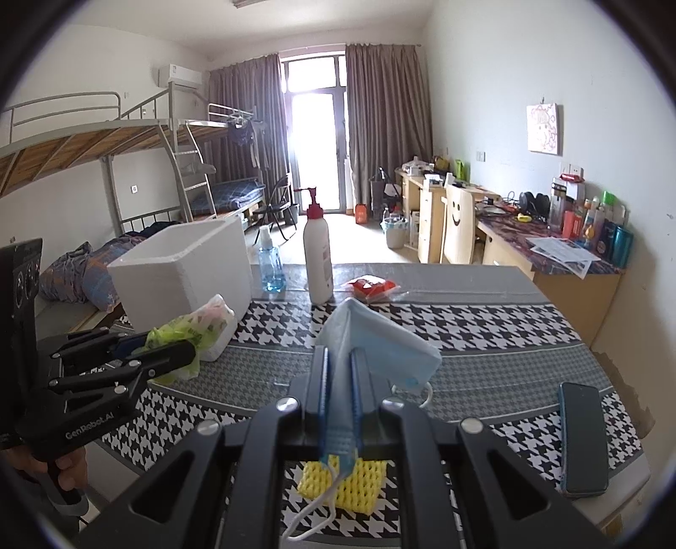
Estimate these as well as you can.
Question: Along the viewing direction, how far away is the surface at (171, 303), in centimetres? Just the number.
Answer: 27.7

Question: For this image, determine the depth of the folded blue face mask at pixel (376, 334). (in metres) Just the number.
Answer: 0.146

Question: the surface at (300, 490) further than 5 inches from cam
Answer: yes

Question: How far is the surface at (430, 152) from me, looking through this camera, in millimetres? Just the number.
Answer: 3178

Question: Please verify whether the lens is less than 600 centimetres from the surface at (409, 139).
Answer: yes

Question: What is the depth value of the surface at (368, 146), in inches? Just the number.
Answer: 127.8

